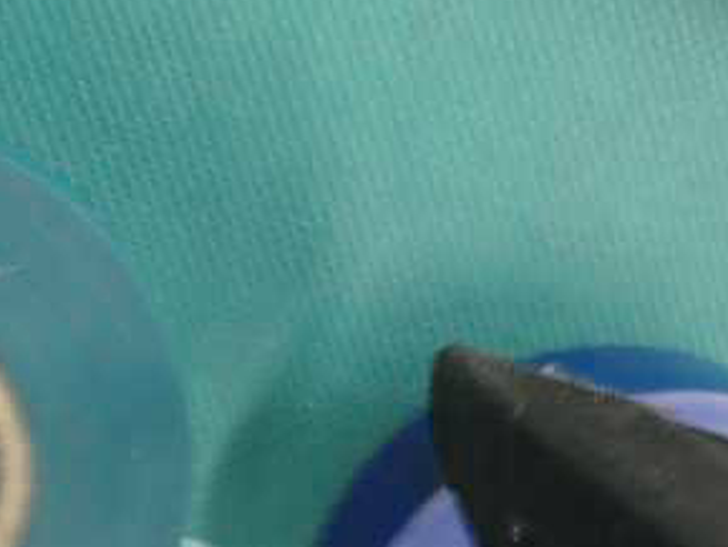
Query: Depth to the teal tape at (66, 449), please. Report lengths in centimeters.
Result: 15.9 centimeters
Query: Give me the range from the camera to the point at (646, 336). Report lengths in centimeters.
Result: 19.3 centimeters
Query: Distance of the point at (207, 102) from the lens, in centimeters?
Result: 17.3 centimeters
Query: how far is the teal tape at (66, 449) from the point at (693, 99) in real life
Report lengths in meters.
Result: 0.082 meters
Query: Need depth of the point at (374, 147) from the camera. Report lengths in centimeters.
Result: 17.9 centimeters
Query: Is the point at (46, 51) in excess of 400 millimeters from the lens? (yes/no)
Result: no
